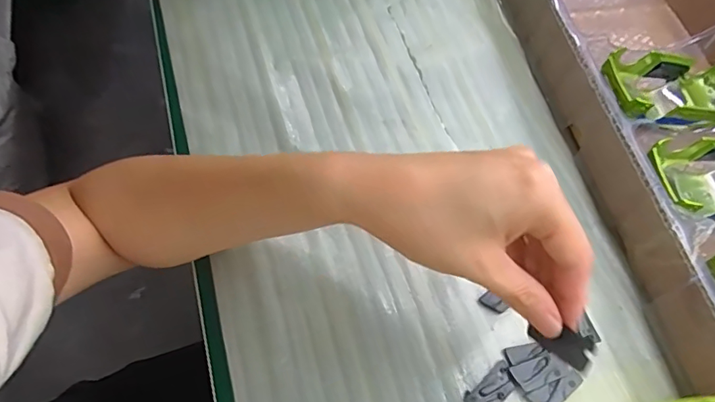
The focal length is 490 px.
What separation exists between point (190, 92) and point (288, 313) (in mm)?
197

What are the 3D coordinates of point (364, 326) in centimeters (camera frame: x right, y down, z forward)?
(0.4, 7.8, 29.7)

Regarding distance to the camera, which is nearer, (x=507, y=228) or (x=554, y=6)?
(x=507, y=228)

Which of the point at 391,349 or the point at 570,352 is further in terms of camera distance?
the point at 391,349

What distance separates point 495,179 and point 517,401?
156mm

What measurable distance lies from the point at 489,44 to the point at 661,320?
26.8 centimetres

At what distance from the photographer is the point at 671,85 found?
39.4 centimetres

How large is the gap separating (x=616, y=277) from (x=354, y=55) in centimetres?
27.0

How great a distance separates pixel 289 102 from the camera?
398 millimetres

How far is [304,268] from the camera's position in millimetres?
316

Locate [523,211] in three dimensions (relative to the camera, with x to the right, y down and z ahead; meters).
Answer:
(0.067, 0.005, 0.195)

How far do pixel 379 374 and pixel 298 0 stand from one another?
337mm

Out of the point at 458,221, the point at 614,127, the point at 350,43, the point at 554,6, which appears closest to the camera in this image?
the point at 458,221

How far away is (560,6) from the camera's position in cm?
38.6

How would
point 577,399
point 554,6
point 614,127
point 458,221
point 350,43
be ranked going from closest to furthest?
point 458,221, point 577,399, point 614,127, point 554,6, point 350,43

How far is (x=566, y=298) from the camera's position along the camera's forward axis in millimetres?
211

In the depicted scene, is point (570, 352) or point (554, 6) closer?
point (570, 352)

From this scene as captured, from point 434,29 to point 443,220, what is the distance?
11.67 inches

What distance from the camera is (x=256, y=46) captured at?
0.435 metres

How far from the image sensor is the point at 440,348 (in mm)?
291

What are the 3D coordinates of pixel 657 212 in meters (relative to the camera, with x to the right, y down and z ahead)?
(0.185, 0.007, 0.292)

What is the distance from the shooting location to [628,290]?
0.313 meters

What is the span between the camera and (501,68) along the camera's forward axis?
423mm
